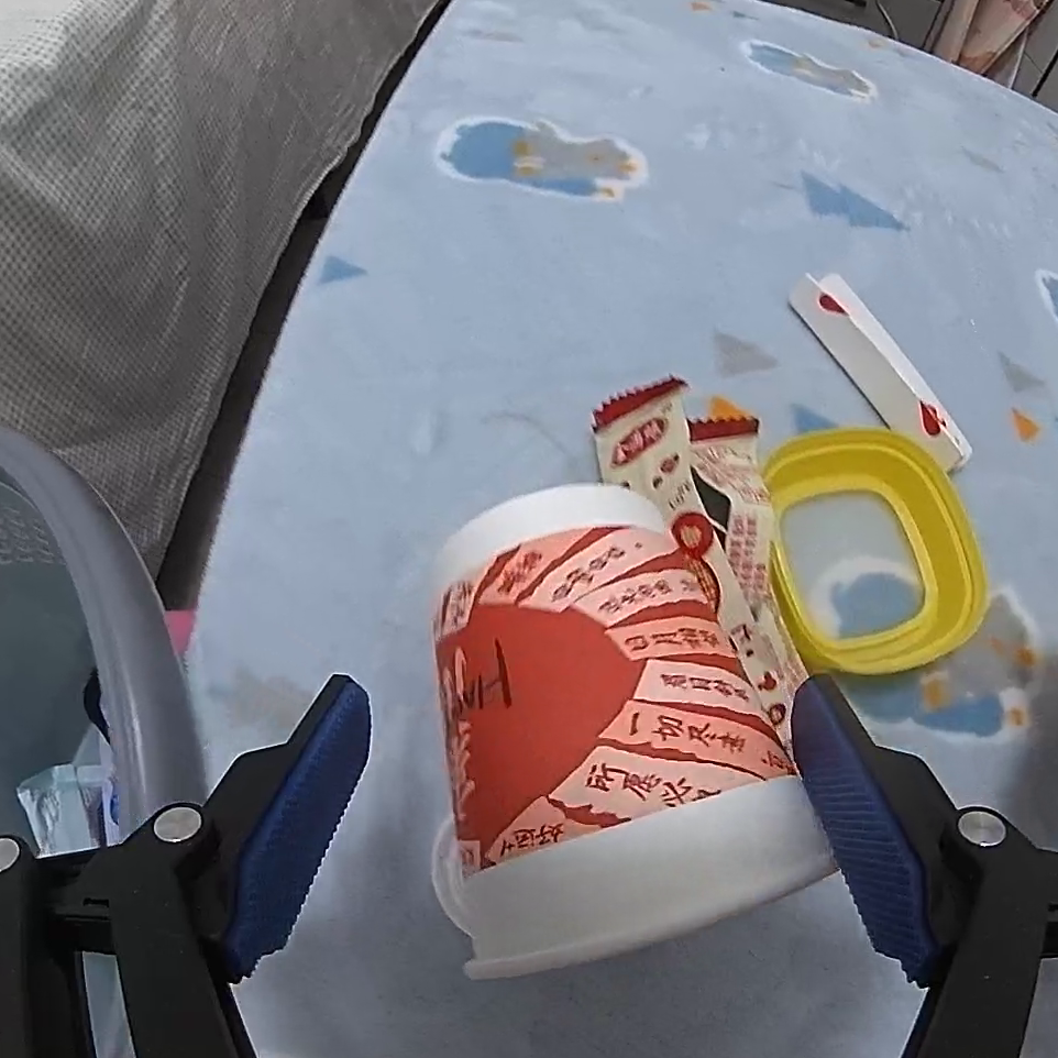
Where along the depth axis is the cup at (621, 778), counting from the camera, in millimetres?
94 millimetres.
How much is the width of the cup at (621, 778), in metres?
0.053 metres.
